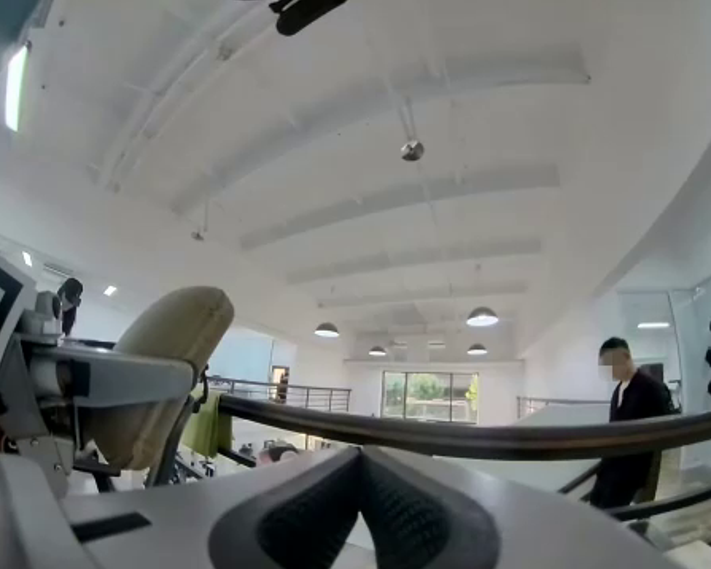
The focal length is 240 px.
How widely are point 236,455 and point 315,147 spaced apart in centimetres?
314.8

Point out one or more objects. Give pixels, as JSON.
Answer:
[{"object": "glasses case", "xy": [183, 325]}]

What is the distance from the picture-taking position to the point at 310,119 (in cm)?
245.7

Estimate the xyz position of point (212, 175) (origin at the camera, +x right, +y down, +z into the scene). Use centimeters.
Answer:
(-202.7, -161.6, 311.9)

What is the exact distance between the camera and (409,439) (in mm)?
489

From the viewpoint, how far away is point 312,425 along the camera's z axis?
2.018 ft

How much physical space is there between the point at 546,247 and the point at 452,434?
468.0cm

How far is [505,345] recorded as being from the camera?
5.694 meters

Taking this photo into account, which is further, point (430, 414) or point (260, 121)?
point (430, 414)

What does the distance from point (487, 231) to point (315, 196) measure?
2835 mm

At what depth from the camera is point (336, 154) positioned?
292.9 centimetres

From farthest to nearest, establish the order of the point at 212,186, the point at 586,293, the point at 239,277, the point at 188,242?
the point at 239,277 > the point at 188,242 > the point at 212,186 > the point at 586,293

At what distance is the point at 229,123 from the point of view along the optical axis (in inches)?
95.70

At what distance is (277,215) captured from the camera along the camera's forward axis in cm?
403.5

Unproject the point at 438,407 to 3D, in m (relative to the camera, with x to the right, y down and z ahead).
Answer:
(2.253, 3.288, 5.661)

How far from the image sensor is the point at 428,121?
237.0cm

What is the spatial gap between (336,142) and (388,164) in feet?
2.324

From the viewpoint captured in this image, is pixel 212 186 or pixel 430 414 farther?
pixel 430 414
